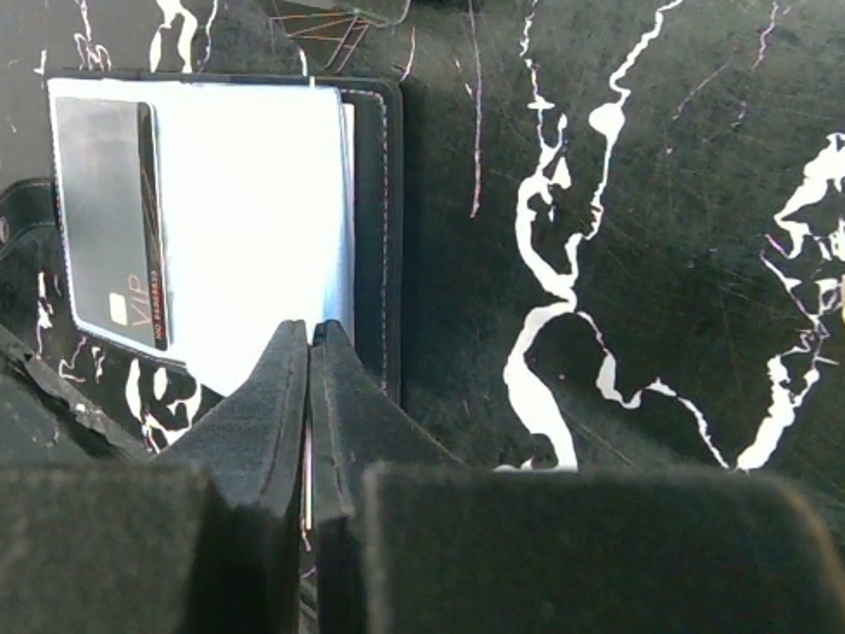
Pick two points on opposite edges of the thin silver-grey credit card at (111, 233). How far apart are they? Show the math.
True size ≈ 8.7 cm
Edge pixels: (102, 101), (119, 340)
Size in the image = √((119 − 102)² + (340 − 101)²) = 240 px
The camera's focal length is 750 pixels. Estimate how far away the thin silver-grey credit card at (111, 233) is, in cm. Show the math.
Depth = focal length × true size / size in the image = 750 × 8.7 / 240 = 27.2 cm
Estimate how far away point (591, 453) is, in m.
0.175
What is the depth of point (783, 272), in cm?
14.1
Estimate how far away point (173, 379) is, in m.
0.275
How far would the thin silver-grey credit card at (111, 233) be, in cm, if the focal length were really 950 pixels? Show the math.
Depth = focal length × true size / size in the image = 950 × 8.7 / 240 = 34.4 cm
